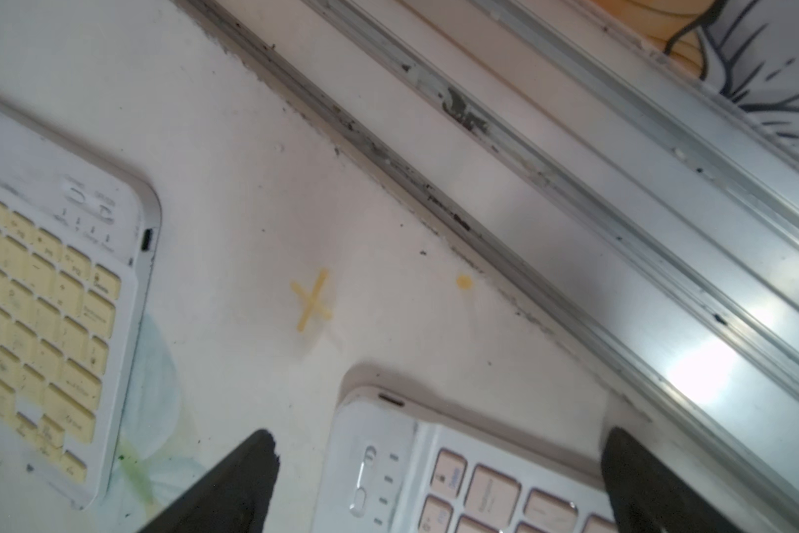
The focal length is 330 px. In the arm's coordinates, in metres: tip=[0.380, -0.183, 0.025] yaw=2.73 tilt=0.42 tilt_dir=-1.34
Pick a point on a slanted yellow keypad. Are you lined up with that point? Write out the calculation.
Slanted yellow keypad: at (50, 304)
Spot straight below the gripper: (452, 413)
Offset right in the picture ≈ -0.189 m
Offset up in the picture ≈ 0.021 m
Picture right, in the arm's axes = (cos(yaw), sin(yaw)) = (cos(2.73), sin(2.73)) = (-0.916, 0.400)
Picture up, in the arm's axes = (-sin(yaw), cos(yaw)) = (-0.400, -0.916)
Move = offset right * picture right + offset up * picture up = -0.189 * (-0.916, 0.400) + 0.021 * (-0.400, -0.916) = (0.165, -0.095) m
Goal = tip + move = (0.380, -0.183) + (0.165, -0.095) = (0.545, -0.278) m
Distance to move = sqrt(0.165^2 + (-0.095)^2) = 0.190 m
Lined up (within 0.02 m)? 0.190 >= 0.02, so no
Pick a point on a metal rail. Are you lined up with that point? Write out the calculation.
Metal rail: at (588, 201)
Spot straight below the gripper: (452, 413)
Offset right in the picture ≈ 0.040 m
Offset up in the picture ≈ 0.064 m
Picture right, in the arm's axes = (cos(yaw), sin(yaw)) = (cos(2.73), sin(2.73)) = (-0.916, 0.400)
Picture up, in the arm's axes = (-sin(yaw), cos(yaw)) = (-0.400, -0.916)
Move = offset right * picture right + offset up * picture up = 0.040 * (-0.916, 0.400) + 0.064 * (-0.400, -0.916) = (-0.062, -0.043) m
Goal = tip + move = (0.380, -0.183) + (-0.062, -0.043) = (0.318, -0.226) m
Distance to move = sqrt((-0.062)^2 + (-0.043)^2) = 0.075 m
Lined up (within 0.02 m)? 0.075 >= 0.02, so no
